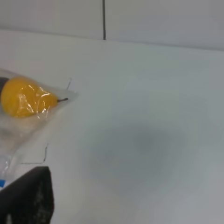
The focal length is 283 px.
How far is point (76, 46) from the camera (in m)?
0.687
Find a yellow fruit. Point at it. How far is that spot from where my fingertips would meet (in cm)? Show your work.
Where the fingertips would meet: at (156, 183), depth ≈ 12.0 cm
Yellow fruit: at (23, 97), depth ≈ 49.5 cm
Forward = object depth - fingertip depth = 49.5 - 12.0 = 37.5 cm
Right of the fingertips ≈ -22.1 cm
Down from the fingertips ≈ -5.5 cm
Distance = √(forward² + right² + down²) = √(37.5² + (-22.1)² + (-5.5)²) = 43.9 cm
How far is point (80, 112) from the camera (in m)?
0.536
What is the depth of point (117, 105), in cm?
56.0
